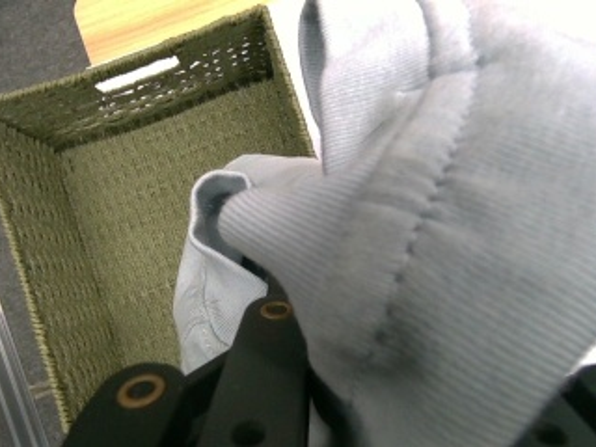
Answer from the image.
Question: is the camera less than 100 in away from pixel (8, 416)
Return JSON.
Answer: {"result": true}

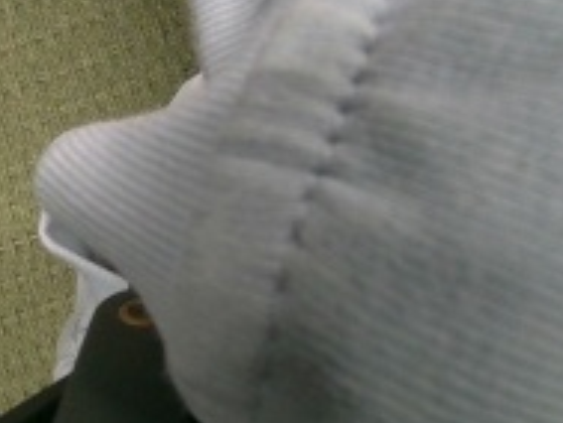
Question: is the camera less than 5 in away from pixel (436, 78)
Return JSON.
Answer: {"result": true}

